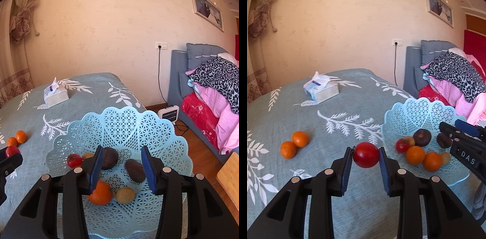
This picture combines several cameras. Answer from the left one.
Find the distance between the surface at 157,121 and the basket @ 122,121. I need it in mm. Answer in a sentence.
The surface at 157,121 and the basket @ 122,121 are 70 millimeters apart.
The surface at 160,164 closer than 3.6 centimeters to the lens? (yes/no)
no
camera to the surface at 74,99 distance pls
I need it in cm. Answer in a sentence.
Measured from the camera, the surface at 74,99 is 39.7 centimeters away.
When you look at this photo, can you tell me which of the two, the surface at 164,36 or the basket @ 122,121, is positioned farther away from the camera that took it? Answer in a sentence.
Checking the surface at 164,36 against the basket @ 122,121, the farther from the camera turns out to be the surface at 164,36.
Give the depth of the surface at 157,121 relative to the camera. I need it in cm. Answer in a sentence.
Measured from the camera, the surface at 157,121 is 18.9 centimeters away.
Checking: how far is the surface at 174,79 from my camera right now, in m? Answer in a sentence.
The distance from the camera to the surface at 174,79 is 1.299 meters.
